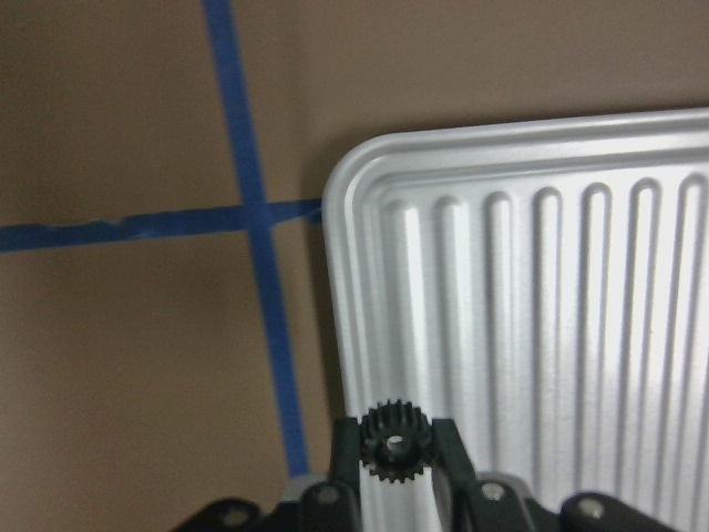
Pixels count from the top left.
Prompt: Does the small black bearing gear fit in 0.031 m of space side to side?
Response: Yes.

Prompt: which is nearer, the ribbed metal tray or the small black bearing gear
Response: The small black bearing gear.

